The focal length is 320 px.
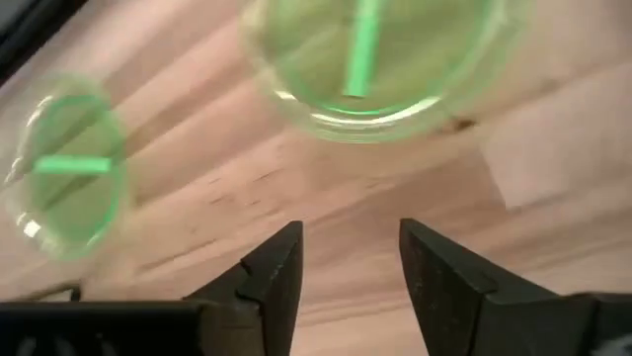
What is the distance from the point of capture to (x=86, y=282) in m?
0.281

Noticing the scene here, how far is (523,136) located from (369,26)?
0.325 feet

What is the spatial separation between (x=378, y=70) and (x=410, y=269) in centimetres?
12.1

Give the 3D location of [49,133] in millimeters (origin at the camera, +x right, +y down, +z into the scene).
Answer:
(-253, -43, 294)

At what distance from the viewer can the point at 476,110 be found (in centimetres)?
16.0

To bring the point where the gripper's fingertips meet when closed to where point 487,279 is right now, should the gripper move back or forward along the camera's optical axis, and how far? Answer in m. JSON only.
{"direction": "back", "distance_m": 0.044}

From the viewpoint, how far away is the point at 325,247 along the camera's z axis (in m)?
0.194

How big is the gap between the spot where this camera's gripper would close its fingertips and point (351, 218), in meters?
0.078

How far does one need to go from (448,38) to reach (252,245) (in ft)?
0.554

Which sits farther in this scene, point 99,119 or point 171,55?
point 99,119

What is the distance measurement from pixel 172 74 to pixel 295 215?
5.59 inches

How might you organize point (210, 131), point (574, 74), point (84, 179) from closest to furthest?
point (574, 74) < point (210, 131) < point (84, 179)

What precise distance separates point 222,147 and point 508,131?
0.564 feet

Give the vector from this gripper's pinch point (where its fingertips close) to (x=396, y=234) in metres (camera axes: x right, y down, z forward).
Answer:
(0.030, 0.012, 0.067)

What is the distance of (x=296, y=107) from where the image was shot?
0.651ft

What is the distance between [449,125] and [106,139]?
0.874ft

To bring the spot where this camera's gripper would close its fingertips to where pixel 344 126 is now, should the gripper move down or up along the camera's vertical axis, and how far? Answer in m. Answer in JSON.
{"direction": "up", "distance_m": 0.049}

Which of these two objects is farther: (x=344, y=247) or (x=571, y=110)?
(x=344, y=247)

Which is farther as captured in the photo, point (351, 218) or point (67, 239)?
point (67, 239)

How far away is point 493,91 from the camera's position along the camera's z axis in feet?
0.516

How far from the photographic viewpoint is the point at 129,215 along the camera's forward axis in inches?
10.15

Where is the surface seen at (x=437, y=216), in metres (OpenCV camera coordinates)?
(0.061, 0.019, 0.169)

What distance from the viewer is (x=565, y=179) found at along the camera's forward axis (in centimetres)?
14.6

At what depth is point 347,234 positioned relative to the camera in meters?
0.188

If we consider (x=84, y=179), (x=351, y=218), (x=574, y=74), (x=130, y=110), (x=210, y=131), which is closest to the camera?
(x=574, y=74)

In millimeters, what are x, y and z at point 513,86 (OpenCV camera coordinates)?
(92, -45, 154)

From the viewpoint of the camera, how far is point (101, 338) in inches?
1.41
